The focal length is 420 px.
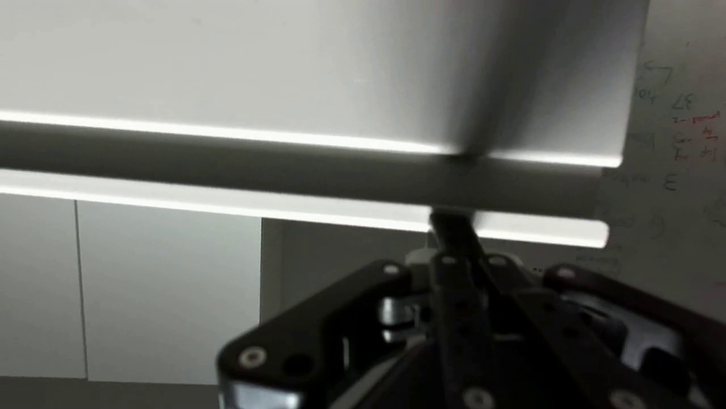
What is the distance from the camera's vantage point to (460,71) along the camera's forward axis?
162 mm

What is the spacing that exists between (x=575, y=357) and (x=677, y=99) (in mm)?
1403

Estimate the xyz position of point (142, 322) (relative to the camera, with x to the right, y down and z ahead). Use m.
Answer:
(-0.454, 0.238, 0.850)

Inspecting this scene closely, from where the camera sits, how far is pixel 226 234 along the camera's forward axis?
81.3cm

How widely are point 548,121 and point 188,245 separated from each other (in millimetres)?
787

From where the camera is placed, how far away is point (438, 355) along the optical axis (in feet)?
0.285

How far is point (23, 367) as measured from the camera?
0.874 meters

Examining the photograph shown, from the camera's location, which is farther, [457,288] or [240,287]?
[240,287]

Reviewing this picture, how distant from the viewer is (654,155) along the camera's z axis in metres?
1.178

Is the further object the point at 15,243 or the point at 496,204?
the point at 15,243

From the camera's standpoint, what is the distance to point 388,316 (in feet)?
0.398

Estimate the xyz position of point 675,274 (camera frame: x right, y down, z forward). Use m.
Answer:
(0.886, 0.194, 1.192)

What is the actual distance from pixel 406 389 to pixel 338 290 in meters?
0.035

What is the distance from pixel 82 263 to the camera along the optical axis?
83.5 cm

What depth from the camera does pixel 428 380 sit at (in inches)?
3.26

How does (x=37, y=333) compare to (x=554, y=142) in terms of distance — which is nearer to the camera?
(x=554, y=142)

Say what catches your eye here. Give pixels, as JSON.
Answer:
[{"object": "drawer", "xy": [227, 68]}]

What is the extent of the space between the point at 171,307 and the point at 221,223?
0.206 metres
